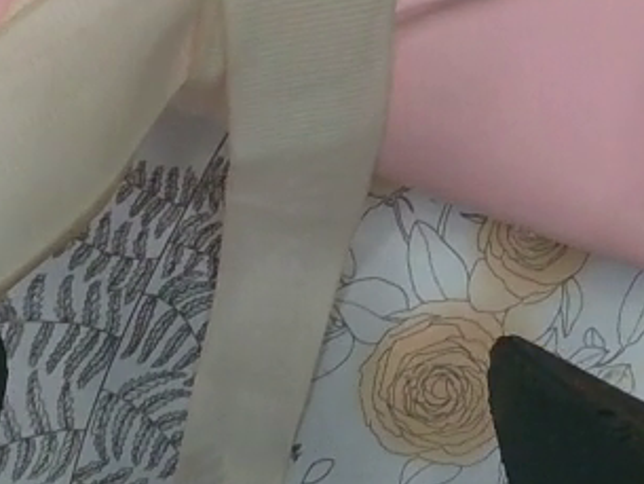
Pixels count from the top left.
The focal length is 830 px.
| estimated 3D distance, point [421, 9] to point [345, 258] (inches) | 3.0 |
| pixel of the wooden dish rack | wooden dish rack not visible |
| depth reading for point [165, 354] (inches) | 7.3 |
| cream ribbon (x, y) | [302, 53] |
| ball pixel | not in the image |
